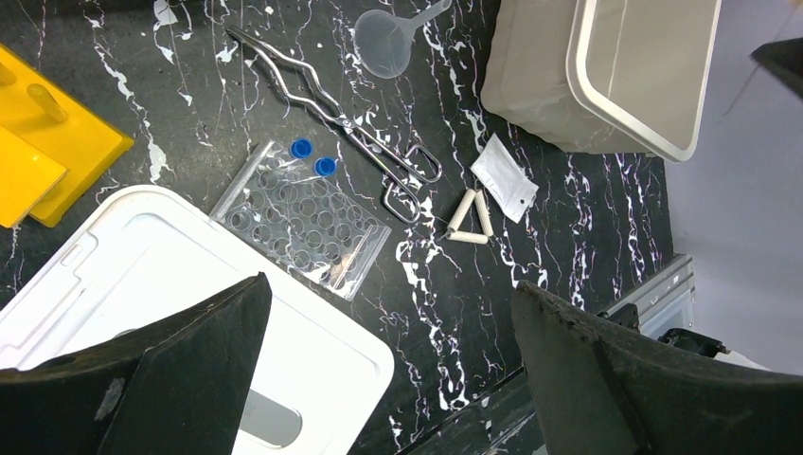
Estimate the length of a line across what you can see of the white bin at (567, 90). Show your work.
Physical size ~ 23.8 cm
Opposite edges: (489, 60), (706, 82)
Size in pixels = sqrt((706 - 489)**2 + (82 - 60)**2) = 218 px
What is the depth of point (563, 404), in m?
0.102
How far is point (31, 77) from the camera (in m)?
0.254
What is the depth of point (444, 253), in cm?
45.0
